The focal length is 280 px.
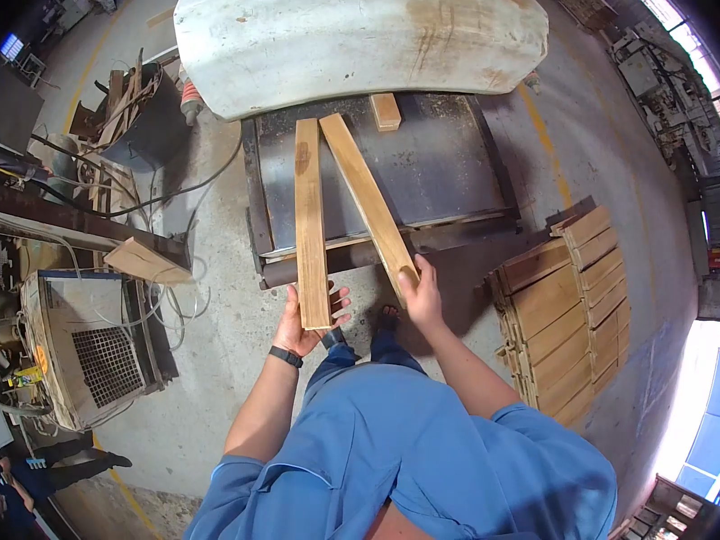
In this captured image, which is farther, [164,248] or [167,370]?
[167,370]

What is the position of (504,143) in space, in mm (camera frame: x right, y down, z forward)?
(975, -876, 1560)

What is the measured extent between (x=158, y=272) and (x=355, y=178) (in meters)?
1.130

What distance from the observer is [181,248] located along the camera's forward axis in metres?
1.366

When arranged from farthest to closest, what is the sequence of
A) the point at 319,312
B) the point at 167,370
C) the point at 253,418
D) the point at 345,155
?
the point at 167,370 → the point at 345,155 → the point at 319,312 → the point at 253,418

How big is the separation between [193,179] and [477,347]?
1991 millimetres

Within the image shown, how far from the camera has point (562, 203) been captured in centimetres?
167.0

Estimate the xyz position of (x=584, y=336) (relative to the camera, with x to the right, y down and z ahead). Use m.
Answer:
(1.347, 0.373, 1.215)

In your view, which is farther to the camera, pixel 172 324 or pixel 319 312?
pixel 172 324

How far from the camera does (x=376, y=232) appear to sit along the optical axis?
593 millimetres

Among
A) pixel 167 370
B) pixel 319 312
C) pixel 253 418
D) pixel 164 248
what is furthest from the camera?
pixel 167 370

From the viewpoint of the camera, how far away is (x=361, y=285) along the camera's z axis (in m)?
1.440

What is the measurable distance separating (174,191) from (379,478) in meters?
1.791

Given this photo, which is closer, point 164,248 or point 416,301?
point 416,301

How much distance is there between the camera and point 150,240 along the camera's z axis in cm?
99.8

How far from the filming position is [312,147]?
55.8 cm

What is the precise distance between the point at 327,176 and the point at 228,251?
97.3 centimetres

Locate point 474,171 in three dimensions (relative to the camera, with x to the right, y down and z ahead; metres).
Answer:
(0.310, -0.272, 0.677)

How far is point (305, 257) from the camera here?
505 mm

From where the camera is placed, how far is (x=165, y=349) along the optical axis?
1.287 m

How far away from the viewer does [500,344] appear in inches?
60.70

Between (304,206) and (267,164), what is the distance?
19.8 centimetres

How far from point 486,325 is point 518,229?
3.354ft
